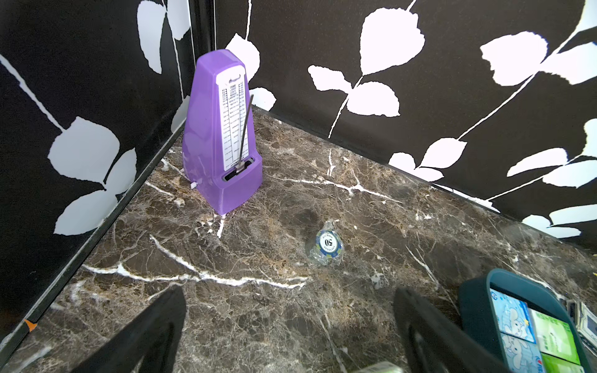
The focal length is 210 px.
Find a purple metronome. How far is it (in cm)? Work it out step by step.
Pixel: (227, 175)
Opposite edges: (202, 55), (231, 210)
Span in pixels = √((231 − 202)² + (210 − 55)²) = 158 px
Physical span ≈ 19.9 cm
Distance from the camera = focal length × physical span ÷ span in pixels = 210 × 19.9 ÷ 158 = 26.4 cm
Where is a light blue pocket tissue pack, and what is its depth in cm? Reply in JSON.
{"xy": [523, 355], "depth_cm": 28.8}
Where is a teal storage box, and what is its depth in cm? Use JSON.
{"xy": [475, 302], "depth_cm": 32.7}
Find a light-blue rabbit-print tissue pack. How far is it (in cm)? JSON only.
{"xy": [511, 308], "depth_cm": 31.9}
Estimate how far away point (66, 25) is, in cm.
19.3
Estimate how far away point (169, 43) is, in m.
0.33
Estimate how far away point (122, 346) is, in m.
0.06
